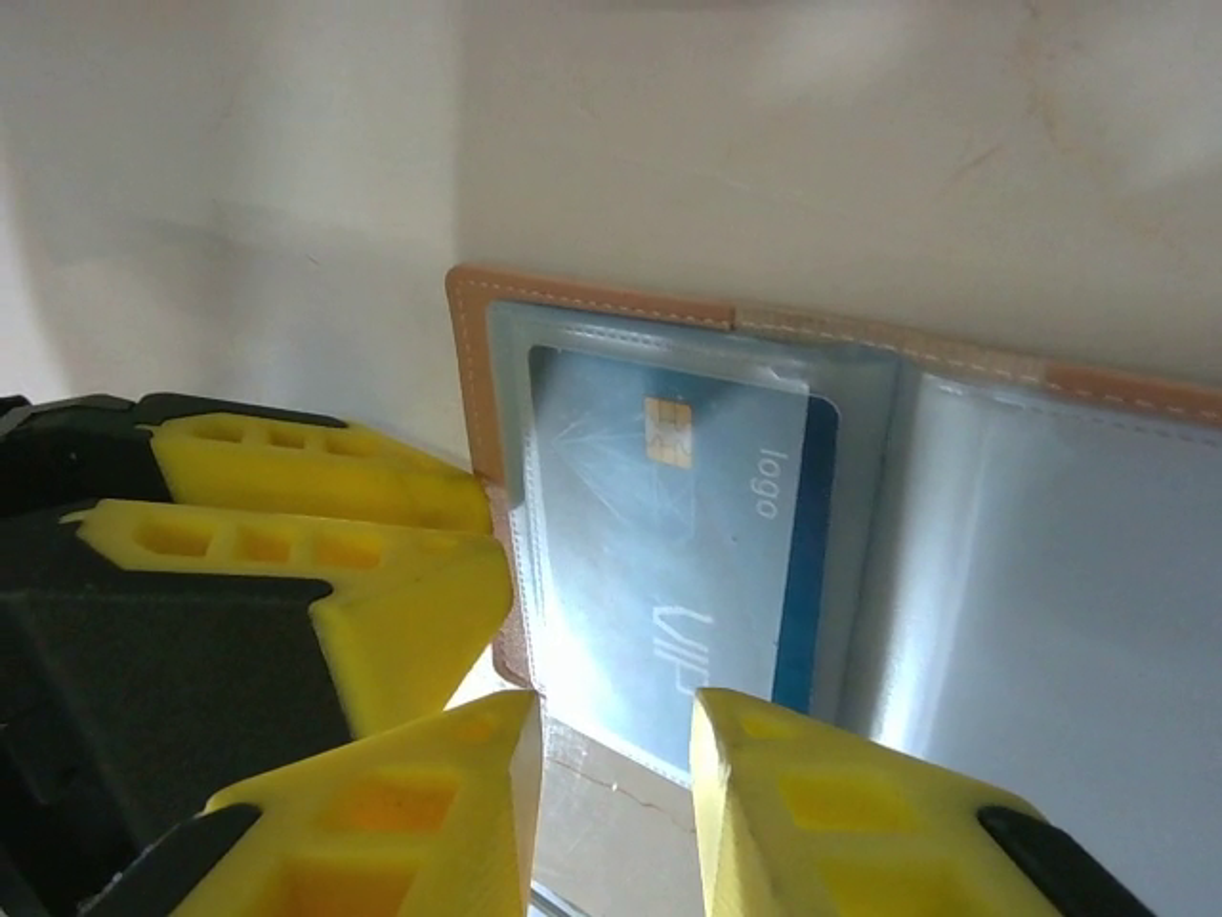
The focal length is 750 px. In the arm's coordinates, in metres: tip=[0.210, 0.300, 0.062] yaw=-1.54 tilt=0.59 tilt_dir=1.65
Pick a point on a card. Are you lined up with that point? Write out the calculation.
Card: at (669, 518)
Spot straight below the gripper: (739, 584)
Gap right in the picture ≈ -0.014 m
Gap up in the picture ≈ 0.007 m
Picture right, in the arm's axes = (cos(yaw), sin(yaw)) = (cos(-1.54), sin(-1.54)) = (0.031, -1.000)
Picture up, in the arm's axes = (-sin(yaw), cos(yaw)) = (1.000, 0.031)
Move = gap right × picture right + gap up × picture up = -0.014 × (0.031, -1.000) + 0.007 × (1.000, 0.031) = (0.007, 0.014) m
Goal = tip + move = (0.210, 0.300) + (0.007, 0.014) = (0.217, 0.314) m
Distance to move = √(0.007² + 0.014²) = 0.016 m
Lined up (within 0.02 m)? 0.016 < 0.02, so yes
